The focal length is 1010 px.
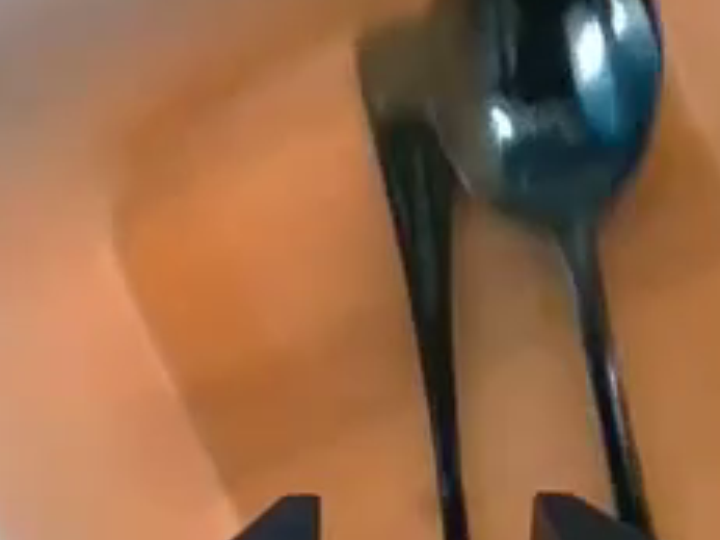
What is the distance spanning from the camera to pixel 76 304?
8.00 inches

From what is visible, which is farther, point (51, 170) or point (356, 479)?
point (51, 170)

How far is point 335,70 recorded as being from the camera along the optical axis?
0.658 ft

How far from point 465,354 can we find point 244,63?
72 millimetres

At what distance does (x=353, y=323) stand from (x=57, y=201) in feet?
0.218

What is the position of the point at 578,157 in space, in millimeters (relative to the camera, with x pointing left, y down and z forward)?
(-35, -18, 168)

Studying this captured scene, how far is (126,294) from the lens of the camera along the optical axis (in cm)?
20.1

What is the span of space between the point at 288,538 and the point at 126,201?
127 mm

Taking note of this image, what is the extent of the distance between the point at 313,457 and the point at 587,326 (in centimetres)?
5.6

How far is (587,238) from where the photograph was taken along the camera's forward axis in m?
0.174

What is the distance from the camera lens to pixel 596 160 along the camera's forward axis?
6.61 inches

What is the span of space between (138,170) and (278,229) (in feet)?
0.105

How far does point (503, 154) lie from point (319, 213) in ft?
0.139

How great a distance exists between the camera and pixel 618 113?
0.167 m

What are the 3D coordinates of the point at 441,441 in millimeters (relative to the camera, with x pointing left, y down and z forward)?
(-15, 31, 181)

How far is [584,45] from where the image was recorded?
6.56 inches

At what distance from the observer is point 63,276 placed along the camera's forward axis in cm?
20.4

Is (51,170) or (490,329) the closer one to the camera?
(490,329)

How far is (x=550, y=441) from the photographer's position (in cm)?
18.2

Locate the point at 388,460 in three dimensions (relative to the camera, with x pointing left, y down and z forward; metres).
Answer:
(-0.005, 0.036, 0.187)
